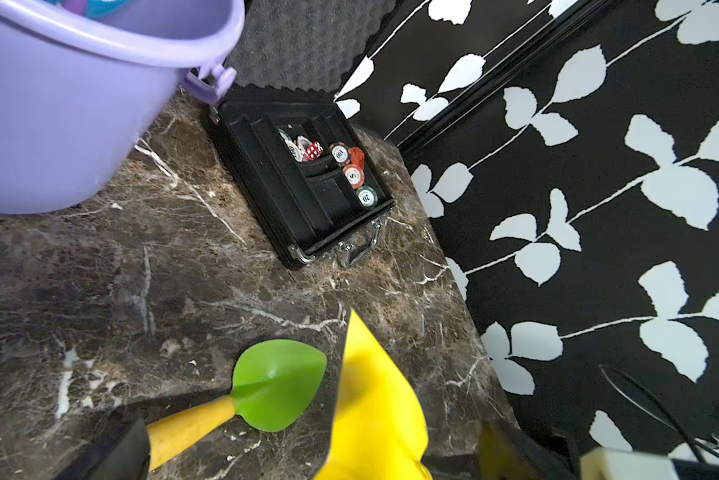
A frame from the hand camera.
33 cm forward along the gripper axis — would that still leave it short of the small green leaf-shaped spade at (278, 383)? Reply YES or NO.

NO

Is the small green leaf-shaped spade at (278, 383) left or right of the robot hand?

Left

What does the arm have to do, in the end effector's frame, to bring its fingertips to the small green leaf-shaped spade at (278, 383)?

Left by 3.1 cm, down by 16.6 cm and forward by 16.5 cm

